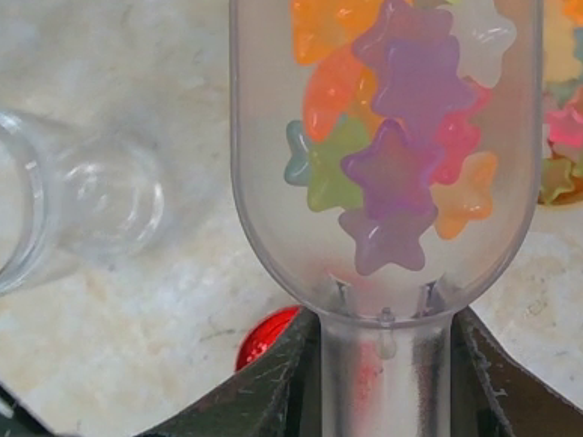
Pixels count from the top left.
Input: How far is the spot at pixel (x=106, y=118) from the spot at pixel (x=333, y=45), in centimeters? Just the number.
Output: 23.7
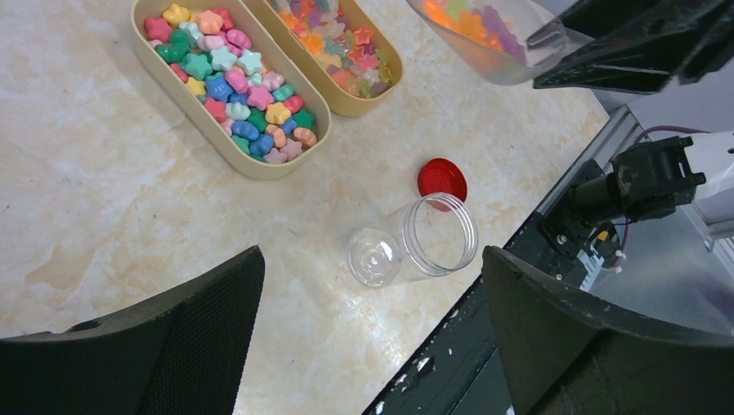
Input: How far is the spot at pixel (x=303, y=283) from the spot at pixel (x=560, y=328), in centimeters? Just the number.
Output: 28.1
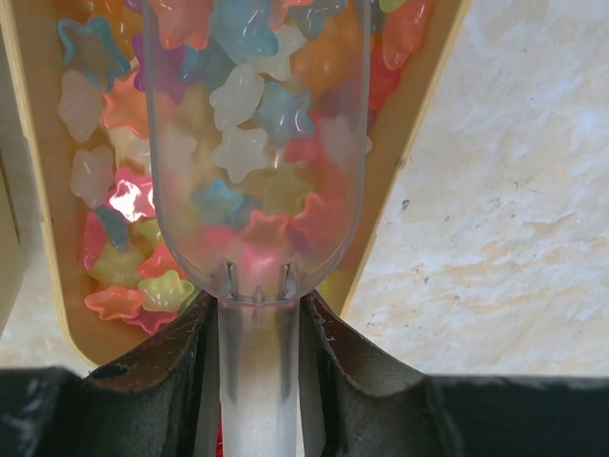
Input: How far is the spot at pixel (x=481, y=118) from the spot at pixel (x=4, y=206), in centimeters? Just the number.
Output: 18.4
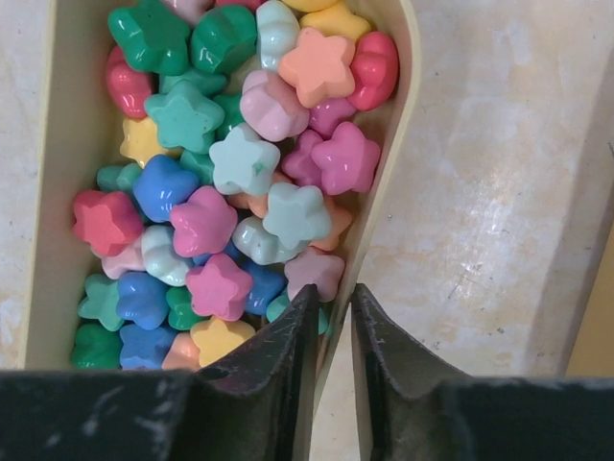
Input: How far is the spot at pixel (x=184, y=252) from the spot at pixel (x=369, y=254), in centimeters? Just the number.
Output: 7.3
